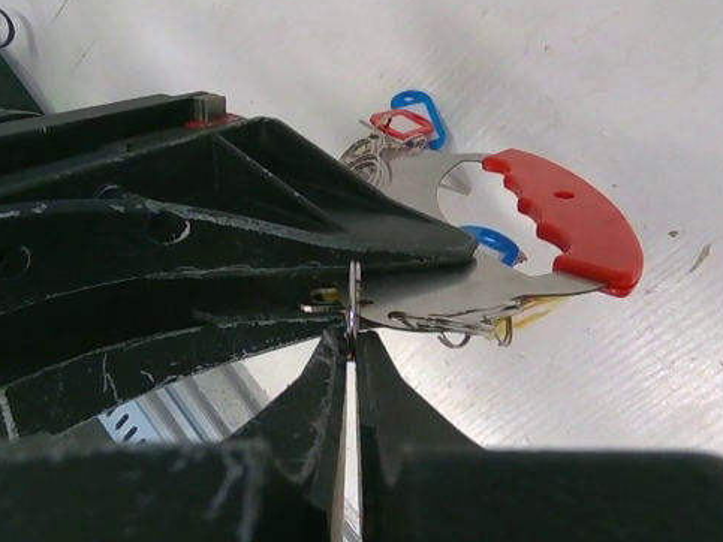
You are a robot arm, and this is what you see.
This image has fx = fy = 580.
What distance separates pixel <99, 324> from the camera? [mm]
144 mm
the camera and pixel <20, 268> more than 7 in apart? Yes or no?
no
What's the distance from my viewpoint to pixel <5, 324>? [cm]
13.3 cm
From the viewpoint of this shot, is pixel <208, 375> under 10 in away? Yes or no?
no
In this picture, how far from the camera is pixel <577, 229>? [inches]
6.9 in
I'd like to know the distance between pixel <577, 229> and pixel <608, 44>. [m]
0.157 m
